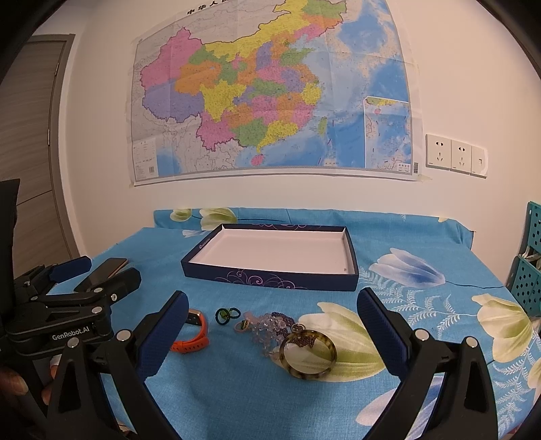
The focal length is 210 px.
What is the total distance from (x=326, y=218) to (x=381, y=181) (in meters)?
0.176

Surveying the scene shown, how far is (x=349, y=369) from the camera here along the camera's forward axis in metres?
0.169

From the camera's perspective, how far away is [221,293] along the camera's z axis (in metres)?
0.306

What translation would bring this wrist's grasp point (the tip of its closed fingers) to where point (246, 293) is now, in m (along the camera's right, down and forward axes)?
(-0.040, 0.054, 0.175)

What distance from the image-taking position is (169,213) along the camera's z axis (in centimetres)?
62.7

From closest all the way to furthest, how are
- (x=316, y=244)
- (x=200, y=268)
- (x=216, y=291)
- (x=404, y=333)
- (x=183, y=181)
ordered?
(x=404, y=333), (x=216, y=291), (x=200, y=268), (x=316, y=244), (x=183, y=181)

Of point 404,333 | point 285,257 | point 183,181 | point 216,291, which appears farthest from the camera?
point 183,181

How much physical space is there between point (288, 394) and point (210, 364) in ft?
0.296

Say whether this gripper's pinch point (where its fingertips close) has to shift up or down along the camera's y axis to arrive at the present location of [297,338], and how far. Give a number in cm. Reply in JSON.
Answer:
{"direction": "down", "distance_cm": 8.3}

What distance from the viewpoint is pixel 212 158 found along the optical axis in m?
0.547

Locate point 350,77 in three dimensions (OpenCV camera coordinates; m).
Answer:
(0.195, -0.388, 0.376)

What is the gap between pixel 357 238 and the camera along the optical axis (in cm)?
45.1

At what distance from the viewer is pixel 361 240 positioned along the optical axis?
1.447 ft

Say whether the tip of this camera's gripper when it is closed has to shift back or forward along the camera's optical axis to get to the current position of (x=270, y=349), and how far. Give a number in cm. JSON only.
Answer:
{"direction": "forward", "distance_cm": 7.8}

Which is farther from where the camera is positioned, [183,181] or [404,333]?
[183,181]

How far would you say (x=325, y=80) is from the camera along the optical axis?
395 millimetres

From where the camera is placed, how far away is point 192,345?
0.659 ft

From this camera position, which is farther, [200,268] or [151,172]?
[151,172]

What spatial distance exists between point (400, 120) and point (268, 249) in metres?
0.457

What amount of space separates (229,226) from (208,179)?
17.9 cm

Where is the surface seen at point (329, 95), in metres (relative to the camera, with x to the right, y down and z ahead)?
(0.140, -0.337, 0.411)

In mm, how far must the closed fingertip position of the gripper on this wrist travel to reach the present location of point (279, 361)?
118

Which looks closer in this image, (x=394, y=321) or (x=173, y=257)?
(x=394, y=321)

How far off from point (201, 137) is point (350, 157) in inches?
16.18

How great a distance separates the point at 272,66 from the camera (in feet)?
1.332

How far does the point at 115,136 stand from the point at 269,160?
0.662 meters

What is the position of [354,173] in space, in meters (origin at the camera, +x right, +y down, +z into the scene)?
(0.207, -0.151, 0.475)
